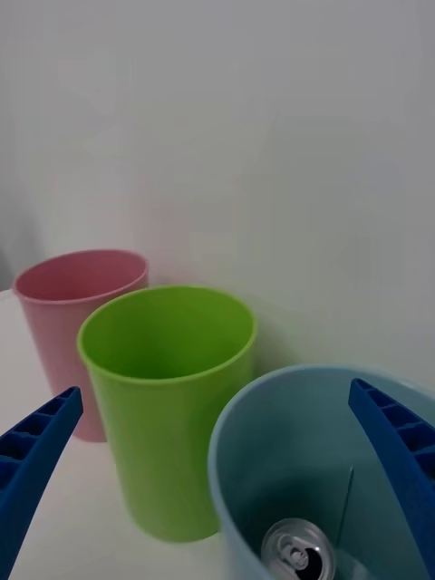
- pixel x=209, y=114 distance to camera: 37.8 cm
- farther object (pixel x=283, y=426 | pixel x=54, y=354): pixel x=54, y=354
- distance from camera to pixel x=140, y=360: 41.9 cm
